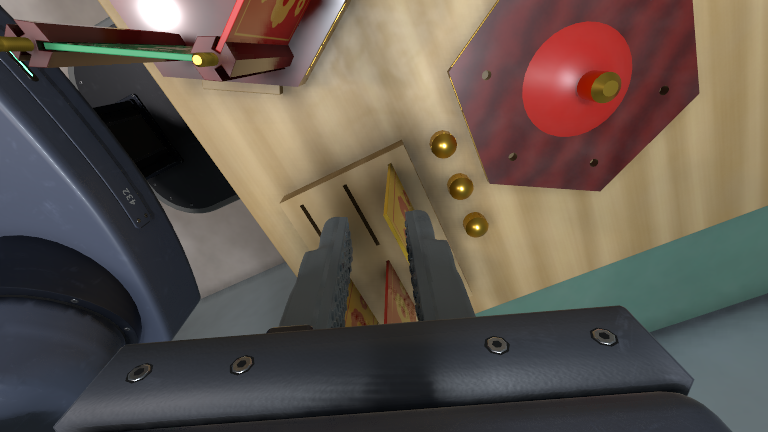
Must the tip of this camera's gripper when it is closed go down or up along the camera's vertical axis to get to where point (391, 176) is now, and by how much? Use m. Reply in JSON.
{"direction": "up", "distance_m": 0.044}

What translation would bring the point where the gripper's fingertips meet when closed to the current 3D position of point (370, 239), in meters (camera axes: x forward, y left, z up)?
(0.212, 0.012, -0.018)

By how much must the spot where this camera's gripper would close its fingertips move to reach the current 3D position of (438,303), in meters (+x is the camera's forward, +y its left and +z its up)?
(-0.065, -0.018, -0.017)

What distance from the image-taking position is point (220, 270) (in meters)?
1.33

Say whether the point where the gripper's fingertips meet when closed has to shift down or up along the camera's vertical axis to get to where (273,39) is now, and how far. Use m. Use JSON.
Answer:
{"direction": "up", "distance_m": 0.128}

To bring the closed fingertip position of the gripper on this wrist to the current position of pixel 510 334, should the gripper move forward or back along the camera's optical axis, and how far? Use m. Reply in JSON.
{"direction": "back", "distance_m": 0.094}

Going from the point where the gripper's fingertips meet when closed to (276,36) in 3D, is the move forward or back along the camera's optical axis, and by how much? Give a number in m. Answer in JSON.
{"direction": "forward", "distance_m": 0.075}

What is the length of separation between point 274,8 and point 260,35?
17 mm

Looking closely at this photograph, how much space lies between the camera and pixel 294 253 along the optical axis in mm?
407

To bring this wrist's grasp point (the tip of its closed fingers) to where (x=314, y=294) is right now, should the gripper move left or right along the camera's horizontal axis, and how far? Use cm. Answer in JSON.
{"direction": "left", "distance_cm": 1.9}

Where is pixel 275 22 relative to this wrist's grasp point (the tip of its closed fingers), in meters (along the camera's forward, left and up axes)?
(0.056, 0.066, 0.130)

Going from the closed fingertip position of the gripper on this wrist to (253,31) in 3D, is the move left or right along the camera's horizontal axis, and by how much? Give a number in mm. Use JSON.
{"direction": "left", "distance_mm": 70}

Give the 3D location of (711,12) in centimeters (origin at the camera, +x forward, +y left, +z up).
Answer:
(30.8, -29.1, 18.1)

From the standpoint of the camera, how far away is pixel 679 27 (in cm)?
30.4

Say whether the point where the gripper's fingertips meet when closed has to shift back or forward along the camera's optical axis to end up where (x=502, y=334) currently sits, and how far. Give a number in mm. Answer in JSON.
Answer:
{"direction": "back", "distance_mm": 93}

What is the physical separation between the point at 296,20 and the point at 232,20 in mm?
116

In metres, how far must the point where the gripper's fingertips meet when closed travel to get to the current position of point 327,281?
0.05

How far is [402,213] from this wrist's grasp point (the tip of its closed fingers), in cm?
13.8

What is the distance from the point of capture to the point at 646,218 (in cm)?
39.6

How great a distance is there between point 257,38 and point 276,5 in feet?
0.07
